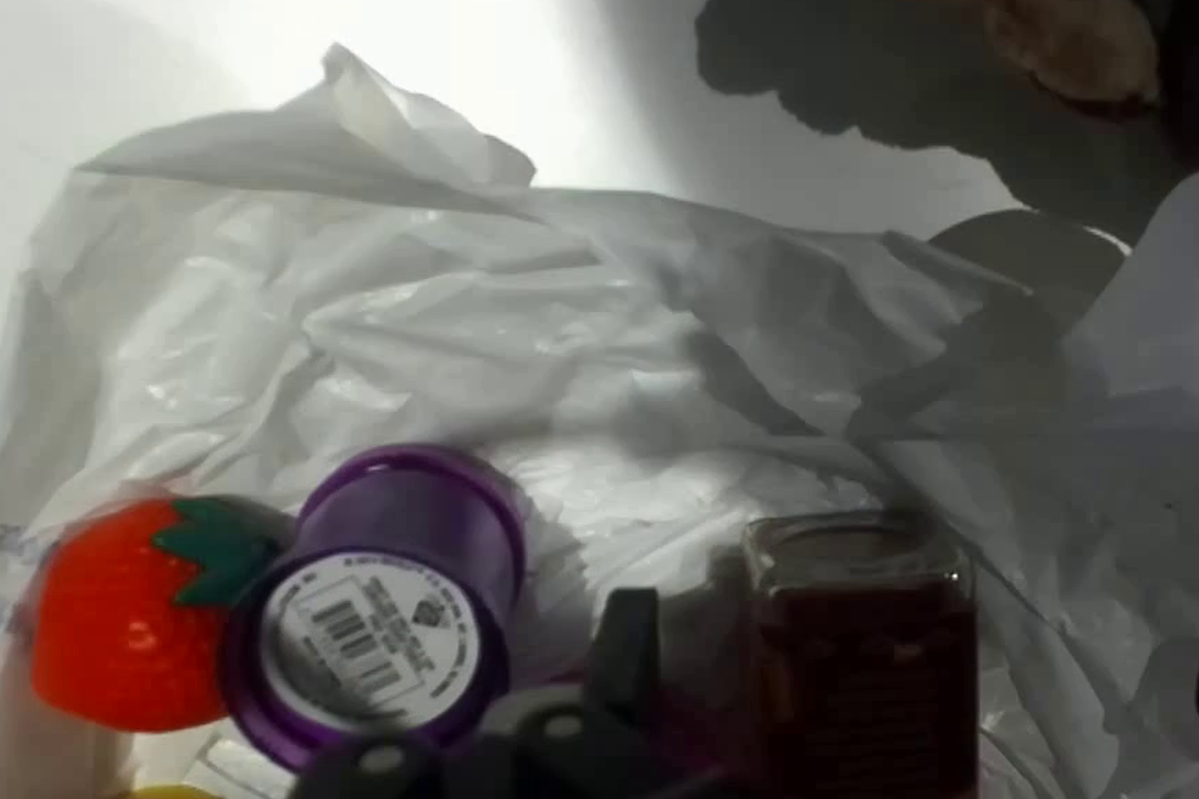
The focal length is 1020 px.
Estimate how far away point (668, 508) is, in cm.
22.1
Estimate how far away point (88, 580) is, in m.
0.184
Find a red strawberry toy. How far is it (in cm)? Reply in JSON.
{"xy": [157, 566], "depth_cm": 18.5}
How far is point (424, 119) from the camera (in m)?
0.178
